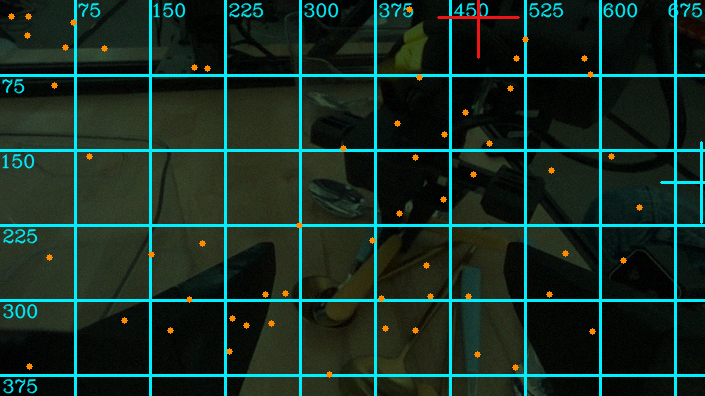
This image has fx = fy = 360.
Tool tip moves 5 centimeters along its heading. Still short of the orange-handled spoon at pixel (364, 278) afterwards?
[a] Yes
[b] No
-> [a]
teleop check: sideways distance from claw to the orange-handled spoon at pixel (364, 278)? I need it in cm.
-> left: 0.4 centimeters
